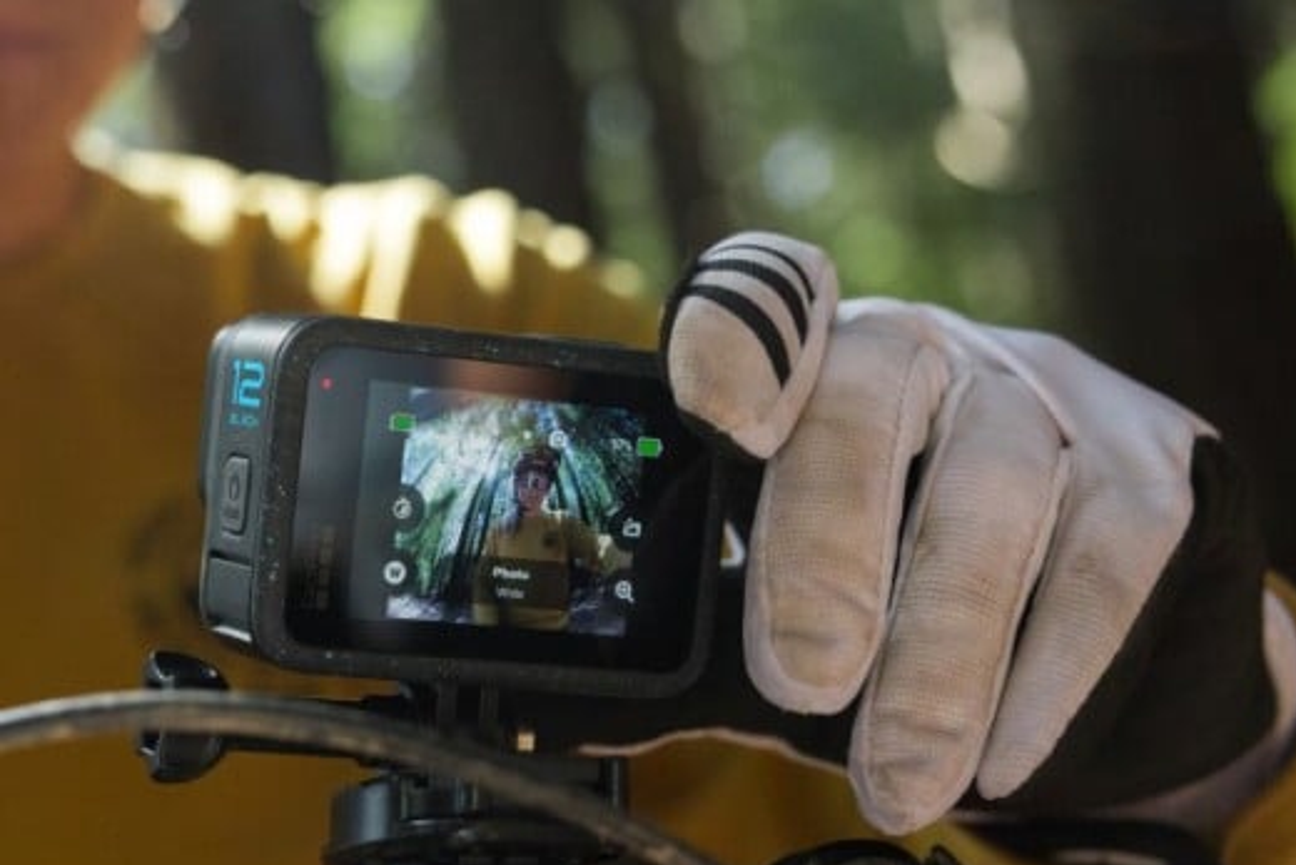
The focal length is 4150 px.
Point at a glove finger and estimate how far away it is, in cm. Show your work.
Position in the image: (955, 602)
Endpoints: (891, 831), (1020, 382)
Size in pixels = √((1020 − 891)² + (831 − 382)²) = 467 px
True size ≈ 7.3 cm
Distance from the camera = focal length × true size ÷ size in pixels = 4150 × 7.3 ÷ 467 = 64.9 cm
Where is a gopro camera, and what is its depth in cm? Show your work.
Position in the image: (454, 507)
Endpoints: (205, 457), (719, 562)
Size in pixels = √((719 − 205)² + (562 − 457)²) = 525 px
True size ≈ 7.6 cm
Distance from the camera = focal length × true size ÷ size in pixels = 4150 × 7.6 ÷ 525 = 60.1 cm
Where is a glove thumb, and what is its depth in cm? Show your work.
Position in the image: (748, 337)
Endpoints: (724, 437), (773, 235)
Size in pixels = √((773 − 724)² + (437 − 235)²) = 208 px
True size ≈ 3.1 cm
Distance from the camera = focal length × true size ÷ size in pixels = 4150 × 3.1 ÷ 208 = 61.9 cm
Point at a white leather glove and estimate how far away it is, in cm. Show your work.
Position in the image: (973, 547)
Endpoints: (684, 282), (1222, 766)
Size in pixels = √((1222 − 684)² + (766 − 282)²) = 724 px
True size ≈ 11.4 cm
Distance from the camera = focal length × true size ÷ size in pixels = 4150 × 11.4 ÷ 724 = 65.3 cm
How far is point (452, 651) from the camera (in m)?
0.590
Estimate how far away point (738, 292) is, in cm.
62.8
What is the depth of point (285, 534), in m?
0.589
